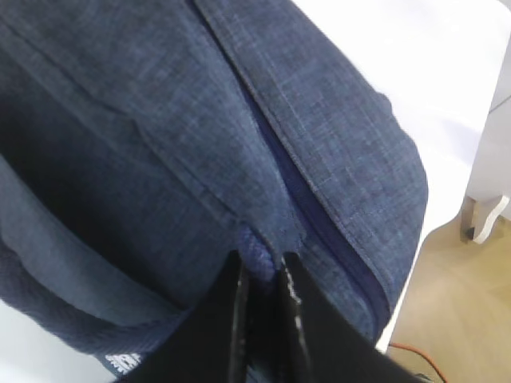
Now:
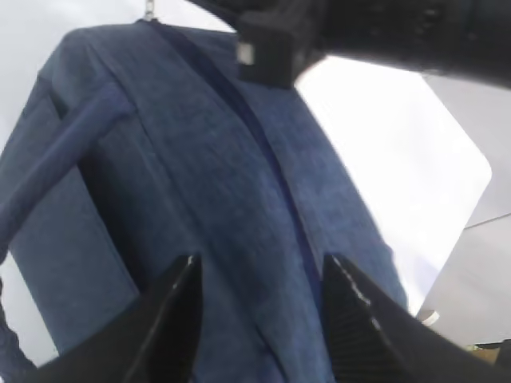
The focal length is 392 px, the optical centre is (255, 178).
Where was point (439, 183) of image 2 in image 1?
[455, 42]
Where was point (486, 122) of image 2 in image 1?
out of view
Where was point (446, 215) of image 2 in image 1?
[474, 74]
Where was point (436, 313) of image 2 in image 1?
[504, 197]
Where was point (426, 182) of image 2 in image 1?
[439, 45]
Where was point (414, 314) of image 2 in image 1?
[466, 188]
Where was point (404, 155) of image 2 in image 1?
[404, 24]
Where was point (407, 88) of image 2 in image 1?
out of view
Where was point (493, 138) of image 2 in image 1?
out of view
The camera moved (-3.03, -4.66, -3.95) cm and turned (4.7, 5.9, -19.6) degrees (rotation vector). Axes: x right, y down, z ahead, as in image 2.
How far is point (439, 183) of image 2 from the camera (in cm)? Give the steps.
Same point in image 1: (455, 42)
Lens distortion: small
Corrected for the turn = (455, 42) rotated by (-4.7, -5.9, 19.6) degrees = (430, 145)
Disparity in y = 145 - 183 = -38 px
Pixels from centre = 145 - 178 = -33 px
Depth = (focal length * move down - pixels from centre * move ahead) / disparity = (392 * (-4.66) - (-33) * (-3.95)) / (-38) = (-1826.72 - 130.35) / (-38) = -1957.07 / (-38) = 51.5 cm
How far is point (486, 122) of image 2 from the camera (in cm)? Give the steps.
Same point in image 1: out of view, so can't triangulate
Depth ≈ 68.2 cm
